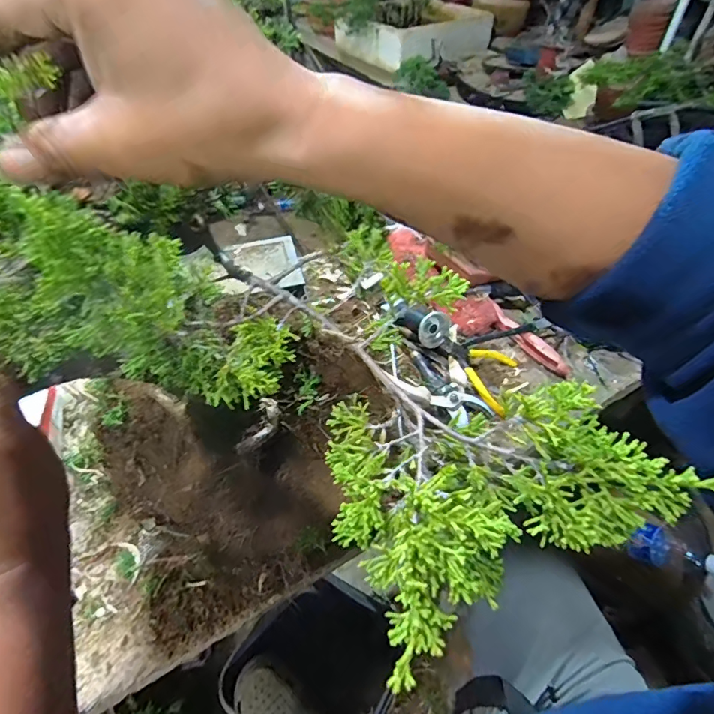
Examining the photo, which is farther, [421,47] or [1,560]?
[421,47]

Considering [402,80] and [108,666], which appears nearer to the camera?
[108,666]

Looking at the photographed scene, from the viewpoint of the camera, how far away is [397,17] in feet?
5.41

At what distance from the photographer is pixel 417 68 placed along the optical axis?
50.78 inches

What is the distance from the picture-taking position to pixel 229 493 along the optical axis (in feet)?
1.23

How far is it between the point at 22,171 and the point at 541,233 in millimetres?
227

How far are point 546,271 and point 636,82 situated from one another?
0.97 metres

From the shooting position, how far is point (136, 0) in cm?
15.3

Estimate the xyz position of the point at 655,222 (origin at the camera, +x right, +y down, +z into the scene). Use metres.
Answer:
(0.132, -0.060, 0.205)

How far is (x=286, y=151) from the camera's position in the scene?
187 mm

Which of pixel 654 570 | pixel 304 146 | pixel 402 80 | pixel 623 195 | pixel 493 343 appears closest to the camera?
pixel 304 146

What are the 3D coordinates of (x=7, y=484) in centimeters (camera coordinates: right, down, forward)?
(-13.6, 5.0, 18.0)

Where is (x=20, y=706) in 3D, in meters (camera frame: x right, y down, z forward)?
(-0.141, 0.146, 0.194)

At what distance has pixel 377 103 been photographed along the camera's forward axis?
0.19m

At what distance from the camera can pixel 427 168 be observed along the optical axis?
0.640ft

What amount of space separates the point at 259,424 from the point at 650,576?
0.88 m

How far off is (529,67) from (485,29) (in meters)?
0.43

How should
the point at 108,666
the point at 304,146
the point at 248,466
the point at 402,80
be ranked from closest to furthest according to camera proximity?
the point at 304,146
the point at 248,466
the point at 108,666
the point at 402,80

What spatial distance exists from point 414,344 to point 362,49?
130.0cm

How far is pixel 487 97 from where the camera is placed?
1.28 m

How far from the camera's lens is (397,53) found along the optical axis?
1.41m

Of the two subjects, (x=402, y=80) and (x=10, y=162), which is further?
(x=402, y=80)

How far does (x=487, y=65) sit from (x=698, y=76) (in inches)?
24.48
